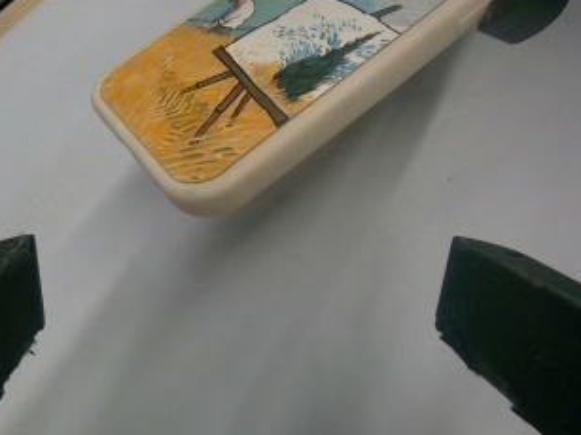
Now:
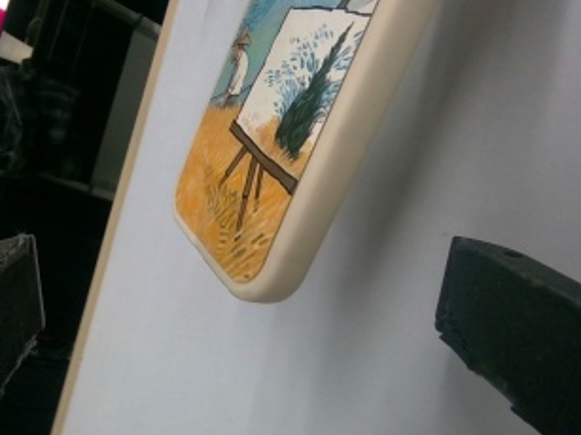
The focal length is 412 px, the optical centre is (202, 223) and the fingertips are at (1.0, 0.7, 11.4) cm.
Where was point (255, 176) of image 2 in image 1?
[238, 98]
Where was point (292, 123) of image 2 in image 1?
[297, 74]
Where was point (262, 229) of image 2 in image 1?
[231, 144]
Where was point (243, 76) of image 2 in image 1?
[244, 17]
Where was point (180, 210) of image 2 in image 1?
[107, 97]
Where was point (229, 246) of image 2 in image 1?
[179, 147]
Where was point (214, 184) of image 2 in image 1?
[175, 89]
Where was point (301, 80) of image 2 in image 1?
[318, 47]
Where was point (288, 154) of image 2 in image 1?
[285, 95]
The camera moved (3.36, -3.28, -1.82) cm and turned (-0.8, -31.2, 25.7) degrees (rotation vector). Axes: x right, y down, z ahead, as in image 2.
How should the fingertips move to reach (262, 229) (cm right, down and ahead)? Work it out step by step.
Same point in image 1: (231, 144)
Lens distortion: small
Corrected for the turn = (231, 144) rotated by (0.8, 31.2, -25.7) degrees = (433, 61)
Parallax in x = 433 - 262 = 171 px
Pixels from centre = 433 - 202 = 231 px
Depth = (focal length * move right - pixels from centre * move ahead) / parallax = (412 * 3.36 - 231 * (-1.82)) / 171 = (1384.32 - (-420.42)) / 171 = 1804.74 / 171 = 10.6 cm
Right of the camera = (x - centre x) * depth / focal length = (262 - 202) * 10.6 / 412 = 1.5 cm
Down from the camera = (y - centre y) * depth / focal length = (229 - 223) * 10.6 / 412 = 0.2 cm
From the fingertips = (right, down, depth) - fingertips = (1.5, 0.2, 10.6) - (1.0, 0.7, 11.4) = (0.5, -0.5, -0.8) cm
Between the fingers? yes
